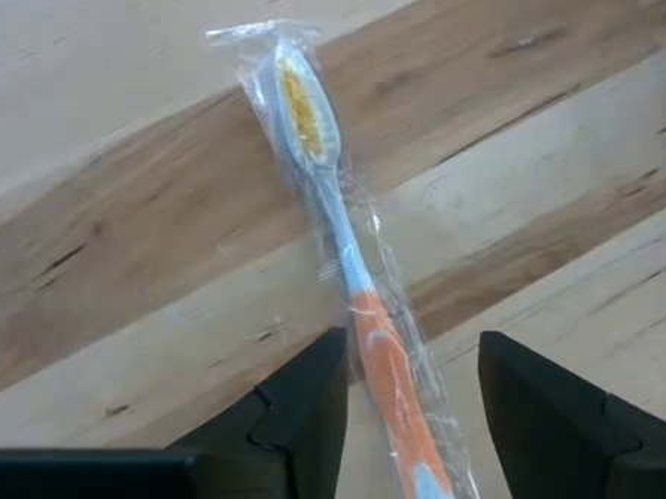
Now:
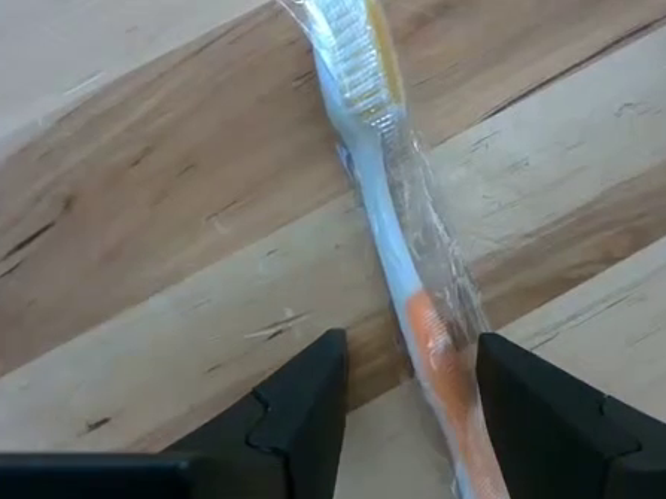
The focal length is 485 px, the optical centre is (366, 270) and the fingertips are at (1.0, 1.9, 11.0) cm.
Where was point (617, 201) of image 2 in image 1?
[537, 231]
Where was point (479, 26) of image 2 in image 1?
[428, 93]
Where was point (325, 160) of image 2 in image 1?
[306, 198]
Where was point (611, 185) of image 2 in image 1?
[533, 218]
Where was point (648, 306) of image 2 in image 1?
[562, 313]
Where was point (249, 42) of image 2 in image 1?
[247, 102]
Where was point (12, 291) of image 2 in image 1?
[49, 300]
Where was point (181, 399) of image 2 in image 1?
[189, 389]
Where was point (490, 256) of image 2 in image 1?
[438, 274]
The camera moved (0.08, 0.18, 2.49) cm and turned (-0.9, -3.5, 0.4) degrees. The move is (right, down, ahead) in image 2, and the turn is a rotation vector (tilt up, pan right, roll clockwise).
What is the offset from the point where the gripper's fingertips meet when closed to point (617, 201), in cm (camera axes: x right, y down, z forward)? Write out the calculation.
Match in image 1: (537, 231)
Lens distortion: small
Without the rotation = (537, 231) rotated by (0.9, 3.5, -0.4) degrees = (571, 221)
Parallax in x = 571 - 617 = -46 px
Pixels from centre = 571 - 366 = 205 px
Depth = (focal length × move right - pixels from centre × move ahead) / parallax = (485 × 0.08 - 205 × 2.49) / (-46) = (38.8 - 510.45) / (-46) = -471.65 / (-46) = 10.3 cm
Right of the camera = (x - centre x) × depth / focal length = (617 - 366) × 10.3 / 485 = 5.3 cm
Down from the camera = (y - centre y) × depth / focal length = (201 - 270) × 10.3 / 485 = -1.5 cm
Offset = (right, down, depth) - fingertips = (5.3, -1.5, 10.3) - (1.0, 1.9, 11.0) = (4.3, -3.4, -0.7) cm
Is that point where the fingertips would close? no
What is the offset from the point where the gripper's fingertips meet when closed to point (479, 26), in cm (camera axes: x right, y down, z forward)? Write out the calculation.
Match in image 1: (428, 93)
Lens distortion: small
Without the rotation = (428, 93) rotated by (0.9, 3.5, -0.4) degrees = (458, 82)
Parallax in y = 82 - 26 = 56 px
Pixels from centre = 82 - 270 = -188 px
Depth = (focal length × move down - pixels from centre × move ahead) / parallax = (485 × 0.18 - (-188) × 2.49) / 56 = (87.3 - (-468.12)) / 56 = 555.42 / 56 = 9.9 cm
Right of the camera = (x - centre x) × depth / focal length = (479 - 366) × 9.9 / 485 = 2.3 cm
Down from the camera = (y - centre y) × depth / focal length = (26 - 270) × 9.9 / 485 = -5.0 cm
Offset = (right, down, depth) - fingertips = (2.3, -5.0, 9.9) - (1.0, 1.9, 11.0) = (1.3, -6.9, -1.1) cm
Is that point where the fingertips would close? no
